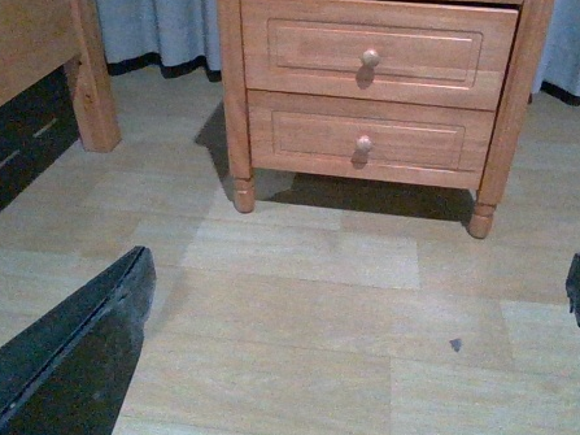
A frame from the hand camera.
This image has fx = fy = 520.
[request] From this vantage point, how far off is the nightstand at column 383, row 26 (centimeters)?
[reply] 68.8
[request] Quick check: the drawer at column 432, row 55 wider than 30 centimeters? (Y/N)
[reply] N.
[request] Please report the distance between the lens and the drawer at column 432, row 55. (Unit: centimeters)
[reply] 69.6
